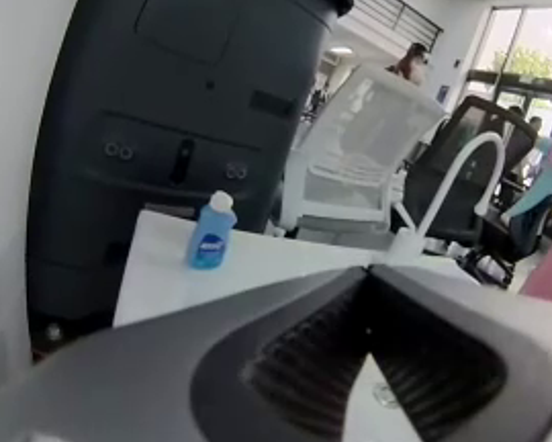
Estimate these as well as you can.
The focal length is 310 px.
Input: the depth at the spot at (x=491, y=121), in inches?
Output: 34.9in
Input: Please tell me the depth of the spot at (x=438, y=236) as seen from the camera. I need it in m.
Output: 1.187m
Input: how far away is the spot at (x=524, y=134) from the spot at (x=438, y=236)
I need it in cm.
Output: 55.7cm
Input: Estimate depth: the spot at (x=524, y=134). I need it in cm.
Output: 92.5cm
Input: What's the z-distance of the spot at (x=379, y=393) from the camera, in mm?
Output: 349mm
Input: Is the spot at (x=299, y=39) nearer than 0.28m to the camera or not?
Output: nope
